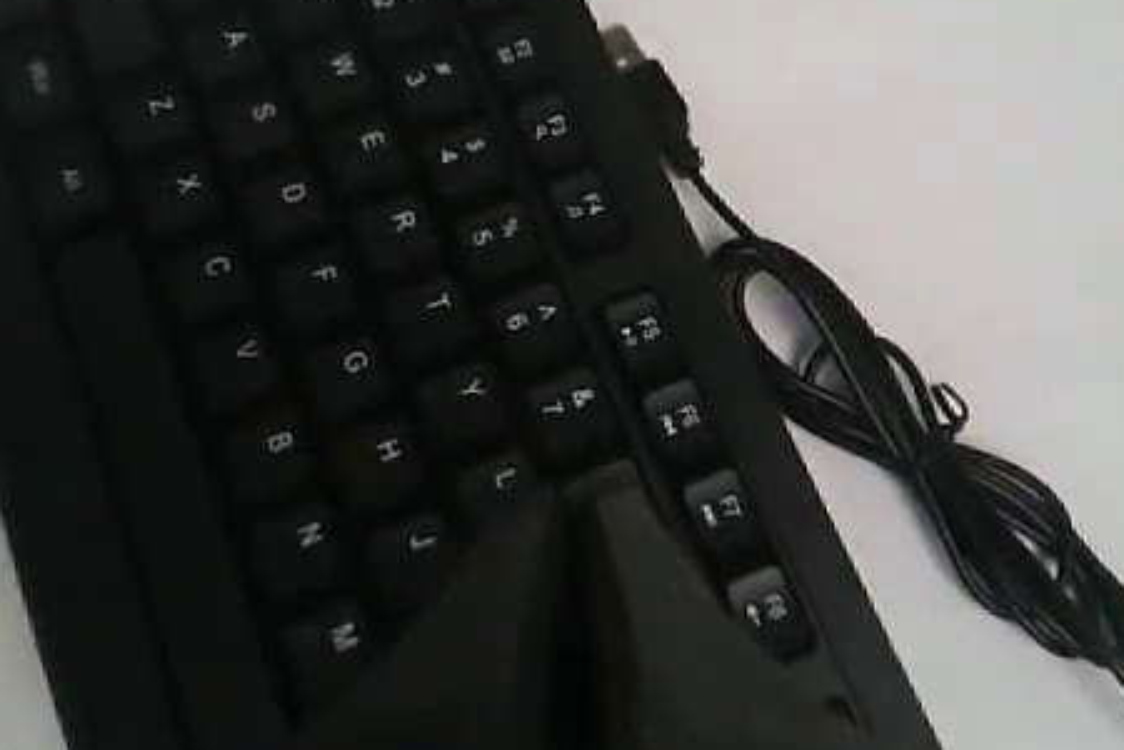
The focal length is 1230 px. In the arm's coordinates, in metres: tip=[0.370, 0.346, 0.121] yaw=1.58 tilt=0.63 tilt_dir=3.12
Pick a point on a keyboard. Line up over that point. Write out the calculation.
Keyboard: at (320, 256)
Where the gripper would land: (534, 636)
Gap right in the image ≈ -0.044 m
Gap up in the image ≈ 0.072 m
Image right, in the arm's axes = (cos(yaw), sin(yaw)) = (cos(1.58), sin(1.58)) = (-0.009, 1.000)
Image up, in the arm's axes = (-sin(yaw), cos(yaw)) = (-1.000, -0.009)
Move = gap right × image right + gap up × image up = -0.044 × (-0.009, 1.000) + 0.072 × (-1.000, -0.009) = (-0.072, -0.045) m
New position = tip + move = (0.370, 0.346) + (-0.072, -0.045) = (0.298, 0.301) m
Length of the move = √((-0.072)² + (-0.045)²) = 0.085 m
Lined up to begin with (within 0.02 m)? 0.085 ≥ 0.02, so no
